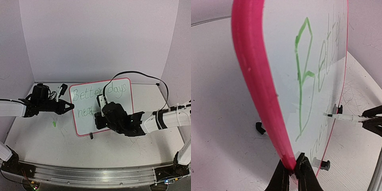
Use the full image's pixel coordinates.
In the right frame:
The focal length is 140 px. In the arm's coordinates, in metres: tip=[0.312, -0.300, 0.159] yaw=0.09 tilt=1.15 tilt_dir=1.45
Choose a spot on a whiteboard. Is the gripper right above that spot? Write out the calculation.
Whiteboard: at (256, 79)
Where the gripper would land: (256, 171)
Error right in the image ~ -0.044 m
Error up in the image ~ 0.012 m
Image right, in the arm's axes = (cos(yaw), sin(yaw)) = (cos(0.09), sin(0.09)) = (0.996, 0.090)
Image up, in the arm's axes = (-sin(yaw), cos(yaw)) = (-0.090, 0.996)
Move = error right * image right + error up * image up = -0.044 * (0.996, 0.090) + 0.012 * (-0.090, 0.996) = (-0.045, 0.008) m
Goal = tip + move = (0.312, -0.300) + (-0.045, 0.008) = (0.267, -0.292) m
Distance to move = sqrt((-0.045)**2 + 0.008**2) = 0.046 m
Lined up (within 0.02 m)? 0.046 >= 0.02, so no
